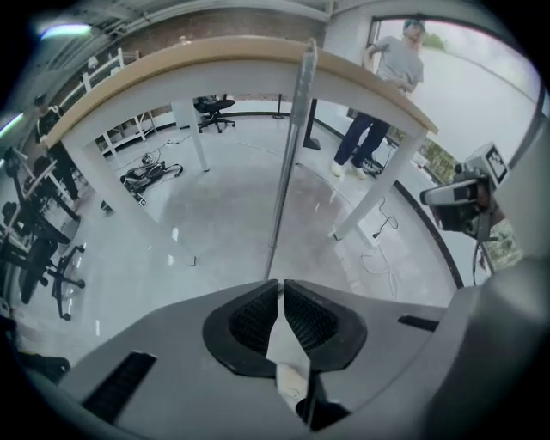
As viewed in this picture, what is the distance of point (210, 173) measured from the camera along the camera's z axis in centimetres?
106.9

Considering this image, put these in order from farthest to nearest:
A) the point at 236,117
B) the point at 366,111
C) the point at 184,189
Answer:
the point at 236,117 → the point at 184,189 → the point at 366,111

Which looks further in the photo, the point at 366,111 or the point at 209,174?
the point at 209,174

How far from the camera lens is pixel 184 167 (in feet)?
3.63

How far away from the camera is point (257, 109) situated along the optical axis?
243.2 centimetres

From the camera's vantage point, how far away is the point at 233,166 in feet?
3.79

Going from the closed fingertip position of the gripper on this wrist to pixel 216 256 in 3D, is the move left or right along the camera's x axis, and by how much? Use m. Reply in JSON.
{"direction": "left", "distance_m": 0.340}

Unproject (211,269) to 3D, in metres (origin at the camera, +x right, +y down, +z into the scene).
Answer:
(-0.340, 0.259, 0.610)

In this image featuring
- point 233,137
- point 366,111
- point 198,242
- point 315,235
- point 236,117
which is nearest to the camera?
point 366,111

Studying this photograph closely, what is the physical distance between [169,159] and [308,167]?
159.9 centimetres

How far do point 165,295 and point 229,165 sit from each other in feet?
3.74

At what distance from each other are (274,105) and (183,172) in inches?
107.57

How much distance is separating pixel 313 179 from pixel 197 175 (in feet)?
3.49

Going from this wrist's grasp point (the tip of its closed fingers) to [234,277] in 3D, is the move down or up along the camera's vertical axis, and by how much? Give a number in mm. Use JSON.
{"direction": "down", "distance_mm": 236}

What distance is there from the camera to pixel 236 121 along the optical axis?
6.941 ft

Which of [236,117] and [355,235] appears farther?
[236,117]

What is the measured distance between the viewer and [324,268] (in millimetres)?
678

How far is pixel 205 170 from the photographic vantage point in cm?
106.9

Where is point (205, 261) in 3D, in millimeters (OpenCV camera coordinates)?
(-383, 225, 628)

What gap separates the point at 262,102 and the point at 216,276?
3.41 metres

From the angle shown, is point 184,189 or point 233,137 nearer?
point 184,189

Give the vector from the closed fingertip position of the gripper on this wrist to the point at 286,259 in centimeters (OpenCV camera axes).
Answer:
(4.3, 16.2, 58.1)

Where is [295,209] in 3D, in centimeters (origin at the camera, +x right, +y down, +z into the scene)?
(12.7, -7.4, 90.8)

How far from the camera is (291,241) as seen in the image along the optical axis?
758 millimetres

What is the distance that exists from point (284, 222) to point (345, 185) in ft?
2.62

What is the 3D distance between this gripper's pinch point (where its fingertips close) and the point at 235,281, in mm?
587

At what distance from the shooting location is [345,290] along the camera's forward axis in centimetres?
61.4
